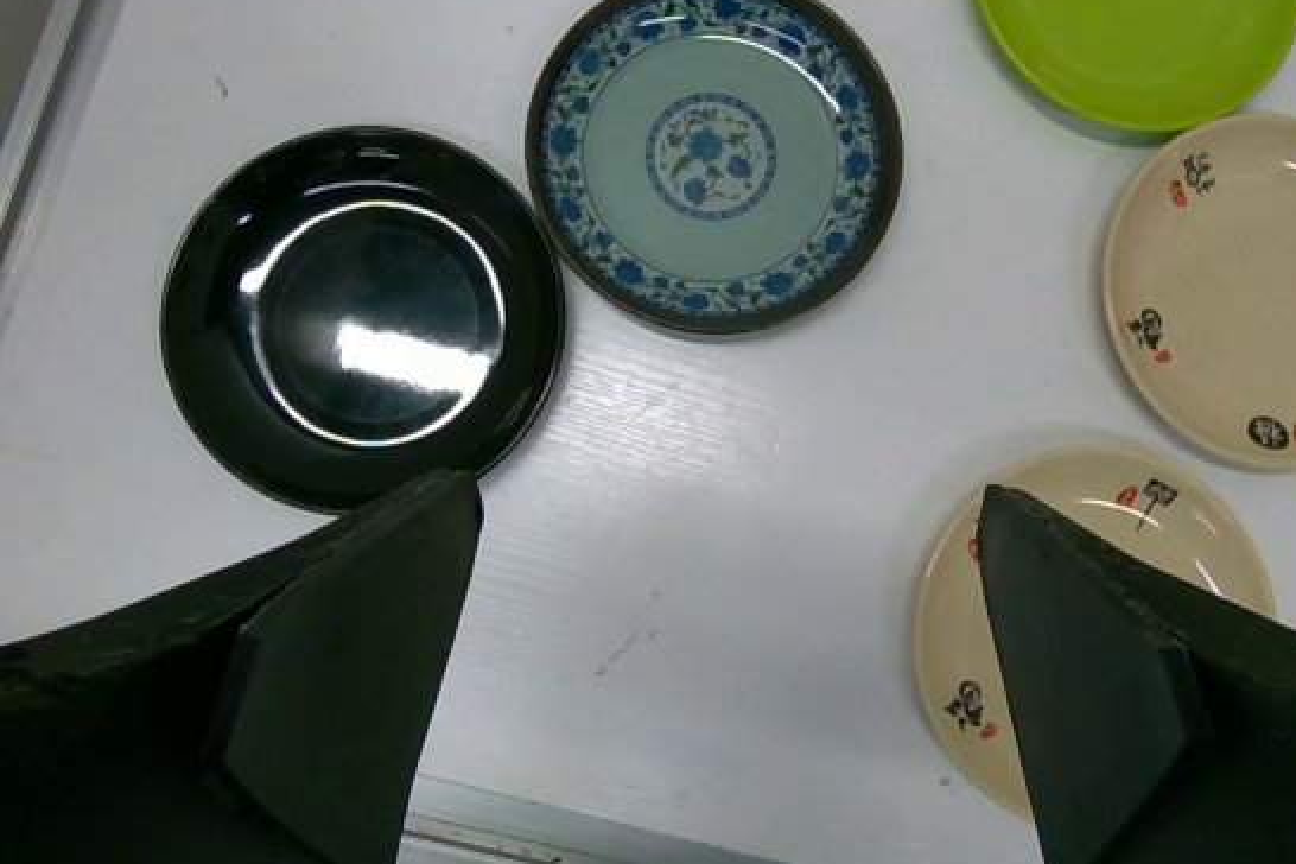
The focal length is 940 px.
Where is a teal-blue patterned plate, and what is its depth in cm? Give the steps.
Pixel: (715, 131)
Edge pixels: (545, 223), (884, 78)
Span in the image = sqrt((884 - 545)^2 + (223 - 78)^2) = 369 px
Physical span: about 15.0 cm
Depth = focal length * physical span / span in the image = 940 * 15.0 / 369 = 38.2 cm
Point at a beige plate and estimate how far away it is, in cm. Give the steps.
Pixel: (1268, 267)
Edge pixels: (1272, 115), (1272, 466)
Span in the image = 466 - 115 = 351 px
Physical span: about 15.5 cm
Depth = focal length * physical span / span in the image = 940 * 15.5 / 351 = 41.5 cm
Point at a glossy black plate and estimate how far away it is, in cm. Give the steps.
Pixel: (361, 338)
Edge pixels: (166, 368), (552, 259)
Span in the image = sqrt((552 - 166)^2 + (368 - 259)^2) = 401 px
Physical span: about 14.8 cm
Depth = focal length * physical span / span in the image = 940 * 14.8 / 401 = 34.7 cm
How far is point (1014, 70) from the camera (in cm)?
40.3
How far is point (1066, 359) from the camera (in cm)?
39.3
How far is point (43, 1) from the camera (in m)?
0.371
